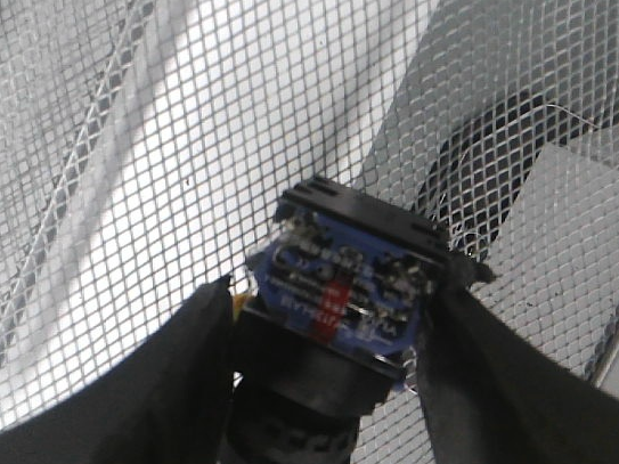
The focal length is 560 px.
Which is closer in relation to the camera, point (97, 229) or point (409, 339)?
point (409, 339)

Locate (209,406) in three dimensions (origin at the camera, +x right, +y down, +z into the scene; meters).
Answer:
(-0.018, 0.031, 0.103)

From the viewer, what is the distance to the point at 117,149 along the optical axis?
22.0cm

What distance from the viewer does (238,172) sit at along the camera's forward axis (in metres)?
0.224

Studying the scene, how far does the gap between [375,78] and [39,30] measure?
126 millimetres

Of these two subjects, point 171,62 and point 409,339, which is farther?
point 171,62

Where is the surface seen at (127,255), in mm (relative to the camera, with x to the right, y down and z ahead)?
(-74, 9, 230)

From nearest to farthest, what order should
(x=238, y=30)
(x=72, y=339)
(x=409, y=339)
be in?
(x=409, y=339), (x=238, y=30), (x=72, y=339)

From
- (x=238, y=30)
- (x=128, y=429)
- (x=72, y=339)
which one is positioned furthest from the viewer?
(x=72, y=339)

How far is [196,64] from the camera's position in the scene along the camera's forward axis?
215 millimetres

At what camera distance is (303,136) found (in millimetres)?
223

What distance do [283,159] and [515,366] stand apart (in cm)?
15.6

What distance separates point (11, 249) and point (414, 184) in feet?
0.543

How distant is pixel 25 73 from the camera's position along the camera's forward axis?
0.676ft

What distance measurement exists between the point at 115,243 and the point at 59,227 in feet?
0.073

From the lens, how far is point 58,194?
0.224 meters

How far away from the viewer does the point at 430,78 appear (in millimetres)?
224

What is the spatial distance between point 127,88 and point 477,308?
0.547ft

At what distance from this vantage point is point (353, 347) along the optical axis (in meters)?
0.108

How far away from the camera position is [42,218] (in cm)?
22.7

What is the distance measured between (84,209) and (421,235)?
159 millimetres

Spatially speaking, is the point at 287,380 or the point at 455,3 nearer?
the point at 287,380

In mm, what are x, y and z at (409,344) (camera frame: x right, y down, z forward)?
(19, 21, 107)
